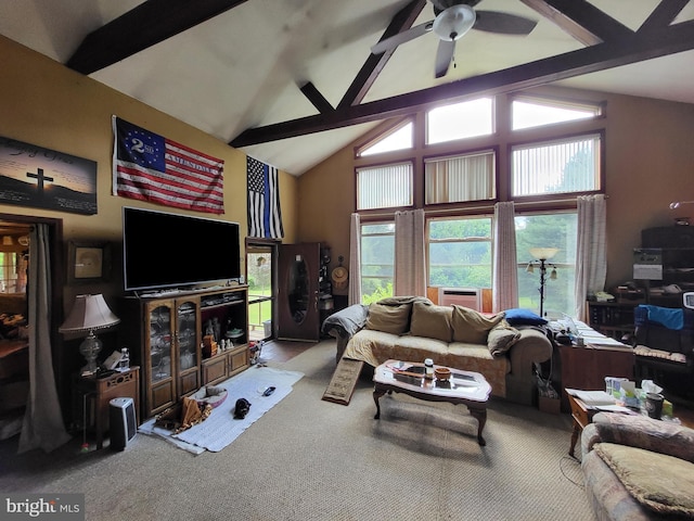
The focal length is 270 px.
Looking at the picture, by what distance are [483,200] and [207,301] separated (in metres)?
4.51

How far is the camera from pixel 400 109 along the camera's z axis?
3211 millimetres

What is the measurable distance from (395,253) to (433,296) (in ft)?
3.47

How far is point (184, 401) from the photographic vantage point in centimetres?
267

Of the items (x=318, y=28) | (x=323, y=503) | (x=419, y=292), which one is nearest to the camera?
(x=323, y=503)

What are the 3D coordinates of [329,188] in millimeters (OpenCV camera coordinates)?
(-375, -1510, 5734)

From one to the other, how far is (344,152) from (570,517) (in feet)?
18.6

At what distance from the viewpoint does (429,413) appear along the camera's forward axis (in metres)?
2.75

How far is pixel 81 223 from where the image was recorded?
2576mm

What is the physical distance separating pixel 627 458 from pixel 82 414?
3890mm

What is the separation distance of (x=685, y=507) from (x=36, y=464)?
390 cm

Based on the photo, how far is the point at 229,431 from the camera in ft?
8.12

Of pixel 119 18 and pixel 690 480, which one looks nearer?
pixel 690 480

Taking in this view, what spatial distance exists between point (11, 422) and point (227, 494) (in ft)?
7.25

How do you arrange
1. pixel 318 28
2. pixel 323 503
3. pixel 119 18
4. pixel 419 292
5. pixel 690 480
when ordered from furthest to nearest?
pixel 419 292 > pixel 318 28 > pixel 119 18 > pixel 323 503 > pixel 690 480

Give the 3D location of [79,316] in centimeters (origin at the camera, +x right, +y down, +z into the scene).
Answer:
(-219, 46, 224)

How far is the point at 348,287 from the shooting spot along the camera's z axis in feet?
18.3

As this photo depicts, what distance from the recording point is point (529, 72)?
2693 mm

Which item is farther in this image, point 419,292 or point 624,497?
point 419,292

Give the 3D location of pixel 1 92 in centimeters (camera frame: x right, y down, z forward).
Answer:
(-266, -129, 211)

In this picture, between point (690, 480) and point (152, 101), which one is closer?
point (690, 480)

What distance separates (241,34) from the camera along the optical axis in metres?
2.67

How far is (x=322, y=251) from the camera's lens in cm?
566
